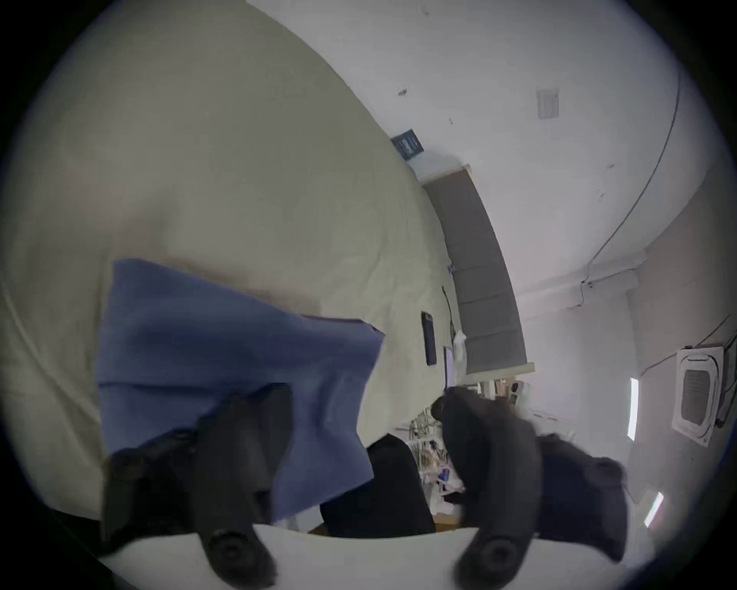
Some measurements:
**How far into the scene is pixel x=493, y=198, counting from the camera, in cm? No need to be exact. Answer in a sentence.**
From the viewpoint of this photo, pixel x=493, y=198 is 143 cm away.

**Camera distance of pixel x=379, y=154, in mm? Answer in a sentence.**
From where the picture was taken, pixel x=379, y=154 is about 620 mm away.

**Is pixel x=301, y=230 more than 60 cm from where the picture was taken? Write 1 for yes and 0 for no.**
0

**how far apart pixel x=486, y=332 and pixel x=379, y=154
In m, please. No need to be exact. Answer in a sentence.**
The actual distance between pixel x=486, y=332 and pixel x=379, y=154 is close to 0.83 m.

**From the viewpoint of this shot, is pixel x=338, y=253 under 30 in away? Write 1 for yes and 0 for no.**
1

